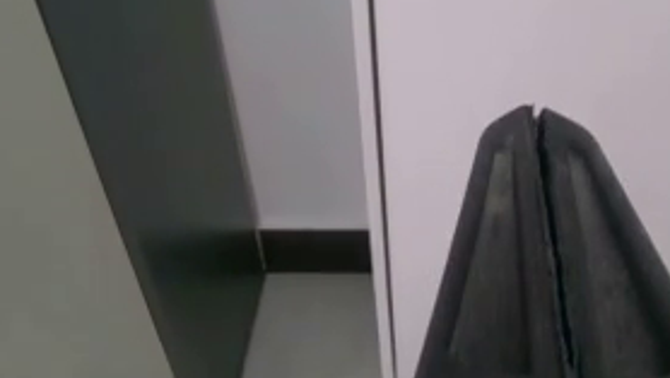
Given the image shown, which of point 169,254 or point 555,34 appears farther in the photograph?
point 169,254

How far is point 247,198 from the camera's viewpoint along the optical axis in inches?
36.81

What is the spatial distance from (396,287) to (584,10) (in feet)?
0.904

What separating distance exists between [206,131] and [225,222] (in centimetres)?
11.0

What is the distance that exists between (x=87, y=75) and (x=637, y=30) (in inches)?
13.61

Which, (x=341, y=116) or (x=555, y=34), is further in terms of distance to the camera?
(x=341, y=116)

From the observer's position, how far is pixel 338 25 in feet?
2.575

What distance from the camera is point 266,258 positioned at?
102.6 cm

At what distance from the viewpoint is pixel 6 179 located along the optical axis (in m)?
0.598

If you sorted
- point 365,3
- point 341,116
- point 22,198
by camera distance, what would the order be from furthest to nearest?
1. point 341,116
2. point 22,198
3. point 365,3

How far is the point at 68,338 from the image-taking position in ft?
2.372

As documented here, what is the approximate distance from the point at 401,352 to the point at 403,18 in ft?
1.078

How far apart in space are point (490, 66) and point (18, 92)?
295mm

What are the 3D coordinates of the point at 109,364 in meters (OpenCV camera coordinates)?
(-0.191, 0.153, 0.747)

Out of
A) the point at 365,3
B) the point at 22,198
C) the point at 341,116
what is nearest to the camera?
the point at 365,3

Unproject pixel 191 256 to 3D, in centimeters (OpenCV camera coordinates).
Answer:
(-12.4, 6.0, 75.1)

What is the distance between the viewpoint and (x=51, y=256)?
65.2 cm

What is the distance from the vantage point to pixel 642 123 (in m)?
0.506

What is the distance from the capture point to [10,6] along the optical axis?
495 mm

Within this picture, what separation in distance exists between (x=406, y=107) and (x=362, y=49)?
50 millimetres

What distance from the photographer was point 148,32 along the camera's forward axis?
63.6 cm

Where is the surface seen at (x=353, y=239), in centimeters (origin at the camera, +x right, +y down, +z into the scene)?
(2.5, 6.1, 99.0)

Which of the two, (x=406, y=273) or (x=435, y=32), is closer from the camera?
(x=435, y=32)
